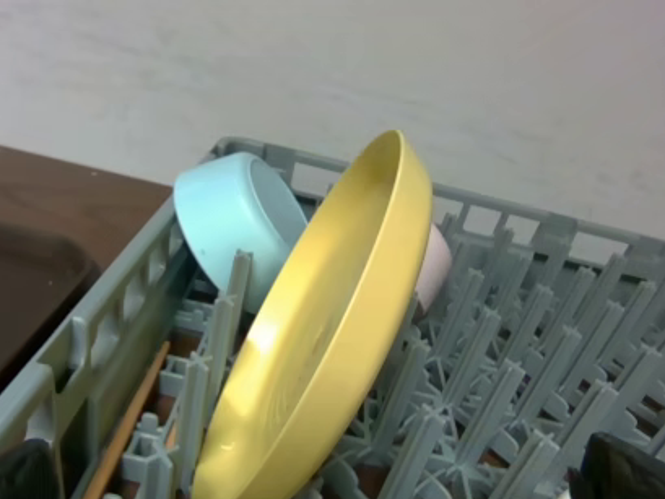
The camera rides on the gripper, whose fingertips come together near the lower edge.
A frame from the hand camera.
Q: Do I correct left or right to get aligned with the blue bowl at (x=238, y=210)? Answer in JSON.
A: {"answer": "left"}
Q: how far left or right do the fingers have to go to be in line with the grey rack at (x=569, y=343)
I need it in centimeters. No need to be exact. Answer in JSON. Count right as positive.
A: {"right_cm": 17}
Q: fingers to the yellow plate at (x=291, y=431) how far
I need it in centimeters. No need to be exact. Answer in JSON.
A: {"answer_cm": 6}
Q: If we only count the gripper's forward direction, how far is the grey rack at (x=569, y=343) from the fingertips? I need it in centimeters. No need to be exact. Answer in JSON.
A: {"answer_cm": 24}
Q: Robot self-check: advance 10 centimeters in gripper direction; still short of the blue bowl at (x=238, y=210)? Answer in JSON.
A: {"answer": true}
